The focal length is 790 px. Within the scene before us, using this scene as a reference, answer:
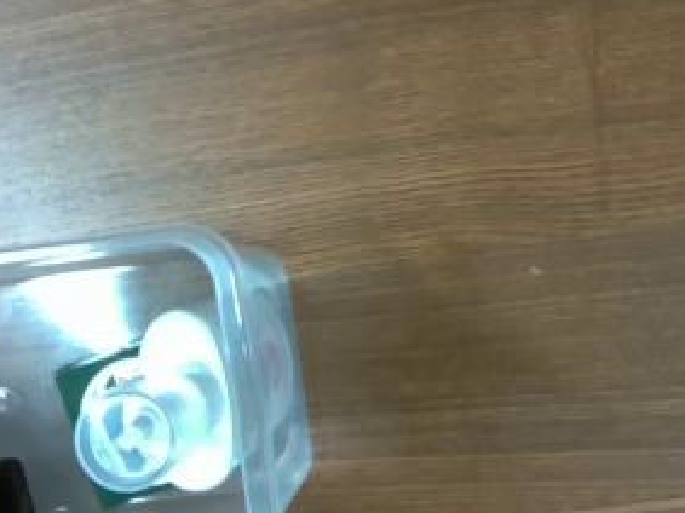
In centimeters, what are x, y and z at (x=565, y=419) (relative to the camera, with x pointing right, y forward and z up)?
(9.9, 34.2, -7.2)

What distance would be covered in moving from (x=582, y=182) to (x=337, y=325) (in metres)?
0.127

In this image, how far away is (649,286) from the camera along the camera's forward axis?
331mm

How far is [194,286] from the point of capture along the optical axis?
37.6cm

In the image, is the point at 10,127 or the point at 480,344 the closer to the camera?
the point at 480,344

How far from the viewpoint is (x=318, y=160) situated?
1.184 feet

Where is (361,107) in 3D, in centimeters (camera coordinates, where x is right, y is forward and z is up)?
(1.0, 35.5, 6.8)

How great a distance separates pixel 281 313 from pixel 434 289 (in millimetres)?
70

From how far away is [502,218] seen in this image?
344mm

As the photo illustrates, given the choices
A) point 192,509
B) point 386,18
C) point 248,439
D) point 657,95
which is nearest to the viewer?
point 248,439

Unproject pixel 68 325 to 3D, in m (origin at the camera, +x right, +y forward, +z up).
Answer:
(-0.128, 0.391, -0.032)

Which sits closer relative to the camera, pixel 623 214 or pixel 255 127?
pixel 623 214

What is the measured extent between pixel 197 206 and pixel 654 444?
0.762ft

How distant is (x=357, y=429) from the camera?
1.190 ft

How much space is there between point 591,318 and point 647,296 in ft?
0.085

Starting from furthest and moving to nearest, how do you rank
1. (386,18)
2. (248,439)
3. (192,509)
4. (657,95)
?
(192,509)
(386,18)
(657,95)
(248,439)

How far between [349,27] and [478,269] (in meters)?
0.124

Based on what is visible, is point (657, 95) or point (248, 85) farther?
point (248, 85)

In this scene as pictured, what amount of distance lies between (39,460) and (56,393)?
0.110ft

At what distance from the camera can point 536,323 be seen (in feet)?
1.124

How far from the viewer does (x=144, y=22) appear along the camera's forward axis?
377mm

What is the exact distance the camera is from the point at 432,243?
0.351 meters

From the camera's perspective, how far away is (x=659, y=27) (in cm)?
32.5
